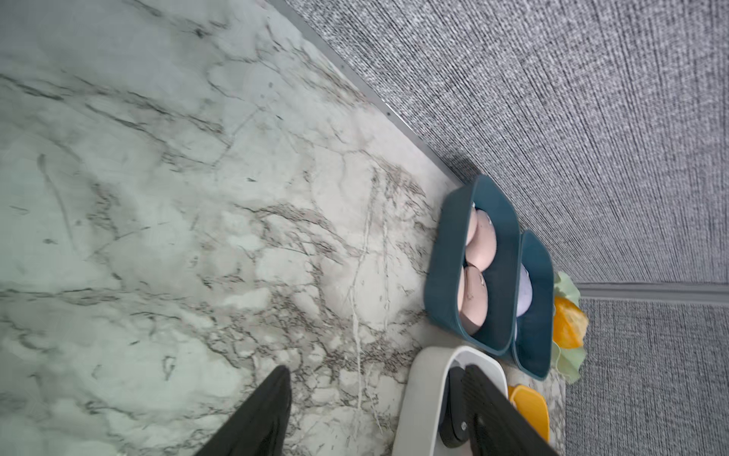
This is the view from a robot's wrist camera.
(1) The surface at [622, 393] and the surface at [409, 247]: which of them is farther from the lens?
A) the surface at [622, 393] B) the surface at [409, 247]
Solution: A
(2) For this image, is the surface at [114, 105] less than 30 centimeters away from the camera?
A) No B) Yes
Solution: B
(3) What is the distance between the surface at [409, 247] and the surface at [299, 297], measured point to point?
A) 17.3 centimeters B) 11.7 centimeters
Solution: A
